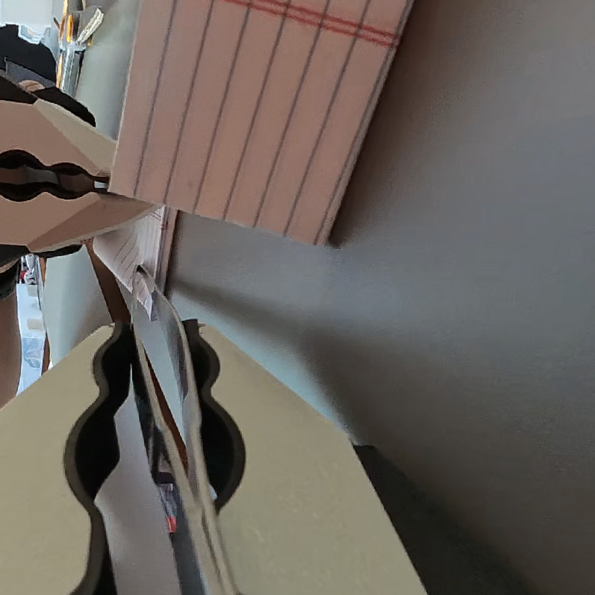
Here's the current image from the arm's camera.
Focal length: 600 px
Has the point at (513,392) got more than 1.6 inches of space between it and the camera?
Yes
From the camera, how far is the point at (592,132) in inches?
Approx. 3.3 inches
What is the range offset of the point at (45,120) behind the point at (356,276) in inches?
Approx. 4.3 inches
What's the depth to the point at (44,140) in inches?
Approx. 9.1 inches
Estimate the distance from the camera to the point at (313,414). Use inches.
Approx. 4.1 inches
What is the distance between the point at (44,140) and the point at (513,392), measured point to point in inches?
Approx. 8.1 inches
Is the point at (322,426) more distant from the camera than 7.6 inches?
No
distance from the point at (322,426) to the point at (592,132) in inches?
Approx. 2.1 inches
